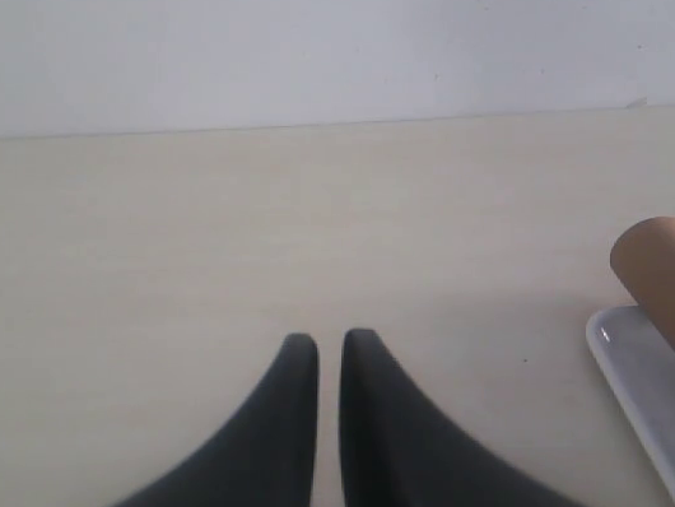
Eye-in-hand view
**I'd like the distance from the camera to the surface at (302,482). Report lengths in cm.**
7.0

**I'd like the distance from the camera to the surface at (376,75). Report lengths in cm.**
64.2

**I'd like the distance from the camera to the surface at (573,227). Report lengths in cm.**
49.1

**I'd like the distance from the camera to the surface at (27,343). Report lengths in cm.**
40.2

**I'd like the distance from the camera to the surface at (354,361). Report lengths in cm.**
10.3

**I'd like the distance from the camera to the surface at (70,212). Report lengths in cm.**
53.7

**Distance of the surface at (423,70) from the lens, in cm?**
64.3

